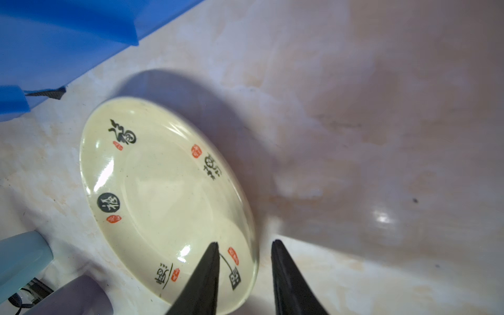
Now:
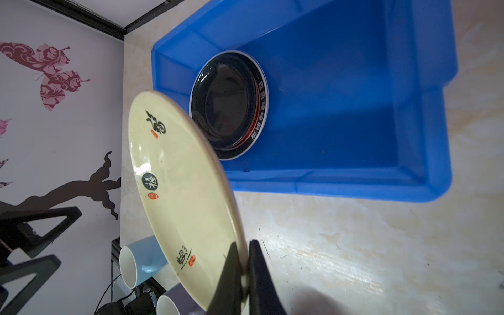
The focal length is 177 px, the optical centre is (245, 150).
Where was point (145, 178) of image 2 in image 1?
moved
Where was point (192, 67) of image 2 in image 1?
out of view
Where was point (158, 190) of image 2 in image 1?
moved
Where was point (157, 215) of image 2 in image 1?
moved
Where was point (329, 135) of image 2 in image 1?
out of view
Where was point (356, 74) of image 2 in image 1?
out of view
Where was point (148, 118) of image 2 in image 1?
moved
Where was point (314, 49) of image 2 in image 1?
out of view
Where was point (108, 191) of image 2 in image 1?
out of view
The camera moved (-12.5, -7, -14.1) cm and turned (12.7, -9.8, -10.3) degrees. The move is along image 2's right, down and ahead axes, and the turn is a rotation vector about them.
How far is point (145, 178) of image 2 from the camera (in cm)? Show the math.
Match in image 1: it moved, so can't triangulate
Estimated depth ≈ 17.5 cm
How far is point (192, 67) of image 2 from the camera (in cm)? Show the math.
Match in image 1: out of view, so can't triangulate
Estimated depth ≈ 38.0 cm
